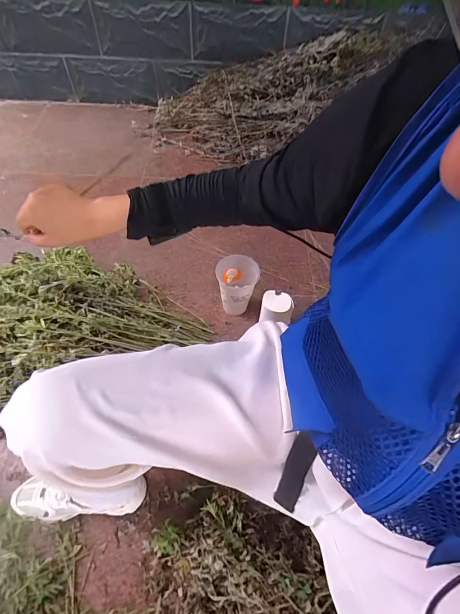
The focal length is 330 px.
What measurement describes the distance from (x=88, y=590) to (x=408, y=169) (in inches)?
32.74

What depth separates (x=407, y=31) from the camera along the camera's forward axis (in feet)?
4.267

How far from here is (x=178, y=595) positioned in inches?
22.56

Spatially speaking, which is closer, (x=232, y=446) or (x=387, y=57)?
(x=232, y=446)

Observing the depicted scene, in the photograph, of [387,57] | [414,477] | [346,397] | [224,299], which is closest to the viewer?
[414,477]

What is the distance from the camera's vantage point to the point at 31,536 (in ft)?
2.153

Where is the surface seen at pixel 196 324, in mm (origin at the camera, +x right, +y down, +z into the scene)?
(-95, 49, 922)

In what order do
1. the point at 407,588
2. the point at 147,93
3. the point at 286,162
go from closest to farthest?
the point at 286,162, the point at 407,588, the point at 147,93

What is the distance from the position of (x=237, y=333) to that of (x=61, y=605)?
2.194ft

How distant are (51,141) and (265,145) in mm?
897

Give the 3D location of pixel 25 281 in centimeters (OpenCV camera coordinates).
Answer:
(-53.1, -6.5, 85.1)

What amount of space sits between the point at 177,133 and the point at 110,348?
1.071 m

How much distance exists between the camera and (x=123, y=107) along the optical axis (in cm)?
152.5

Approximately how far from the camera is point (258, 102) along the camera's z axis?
1353 millimetres

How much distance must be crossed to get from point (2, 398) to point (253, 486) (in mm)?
614

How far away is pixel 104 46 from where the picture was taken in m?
1.375

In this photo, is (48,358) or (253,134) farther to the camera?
(253,134)

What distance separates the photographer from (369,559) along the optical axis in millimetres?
400

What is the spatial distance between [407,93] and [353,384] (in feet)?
0.685

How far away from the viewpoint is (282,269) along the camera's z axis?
1078mm

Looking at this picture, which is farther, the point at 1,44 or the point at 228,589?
the point at 1,44

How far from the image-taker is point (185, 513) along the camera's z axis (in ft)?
2.239

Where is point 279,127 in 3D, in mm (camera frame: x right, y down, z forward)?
(201, -728, 1331)
